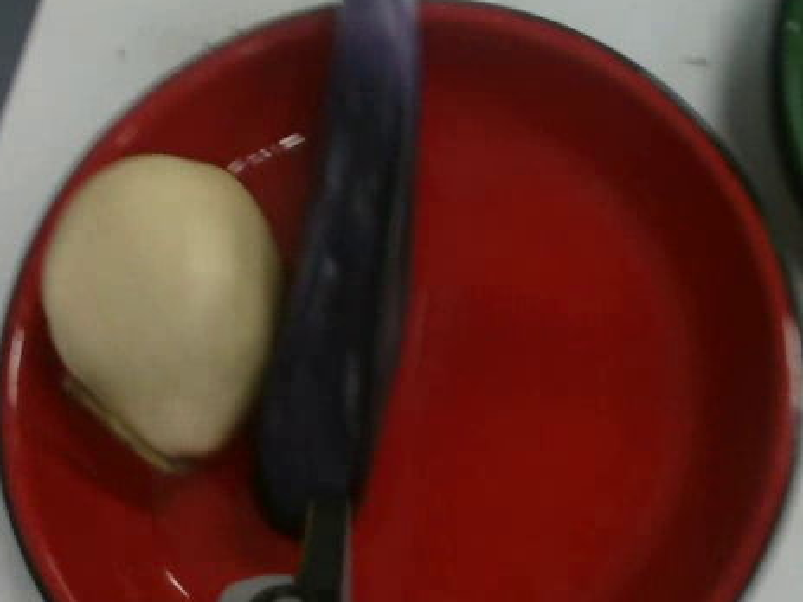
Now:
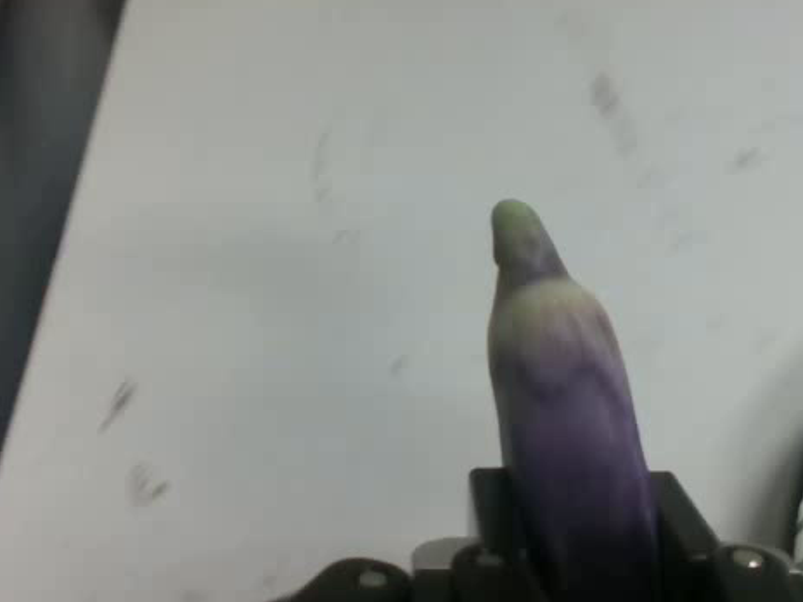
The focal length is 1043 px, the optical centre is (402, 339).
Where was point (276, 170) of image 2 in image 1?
out of view
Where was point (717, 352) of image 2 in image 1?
out of view
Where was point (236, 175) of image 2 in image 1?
out of view
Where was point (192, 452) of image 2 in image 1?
out of view
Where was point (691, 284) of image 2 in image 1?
out of view
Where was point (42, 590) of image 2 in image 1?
[81, 8]
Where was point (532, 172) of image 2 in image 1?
out of view
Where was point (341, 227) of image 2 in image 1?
out of view
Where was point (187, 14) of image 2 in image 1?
out of view
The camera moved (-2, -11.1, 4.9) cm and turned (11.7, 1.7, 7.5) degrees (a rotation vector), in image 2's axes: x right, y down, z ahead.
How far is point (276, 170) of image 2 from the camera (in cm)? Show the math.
Same point in image 1: out of view, so can't triangulate
Estimated depth ≈ 41.8 cm
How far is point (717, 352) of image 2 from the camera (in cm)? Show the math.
Same point in image 1: out of view, so can't triangulate
Estimated depth ≈ 35.8 cm
